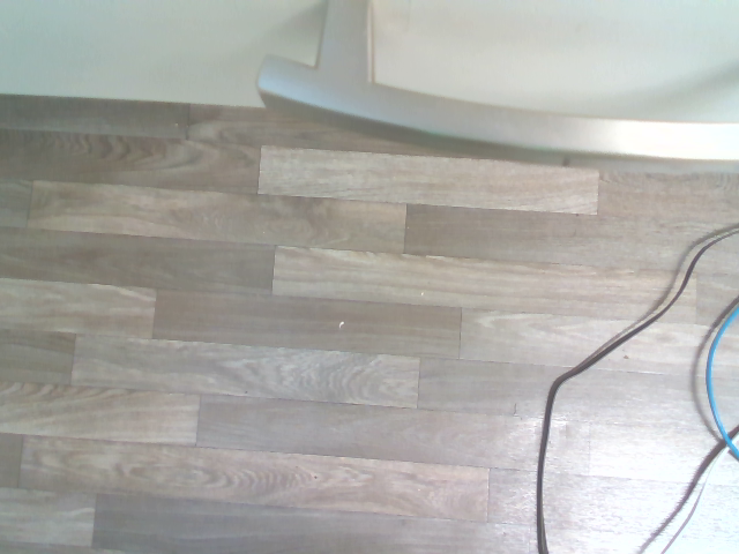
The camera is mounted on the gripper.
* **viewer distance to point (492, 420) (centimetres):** 89.3
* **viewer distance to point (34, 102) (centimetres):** 94.5
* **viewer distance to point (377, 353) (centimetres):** 90.4
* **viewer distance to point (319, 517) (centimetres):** 88.6
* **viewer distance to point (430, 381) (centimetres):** 89.9
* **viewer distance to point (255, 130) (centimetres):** 93.4
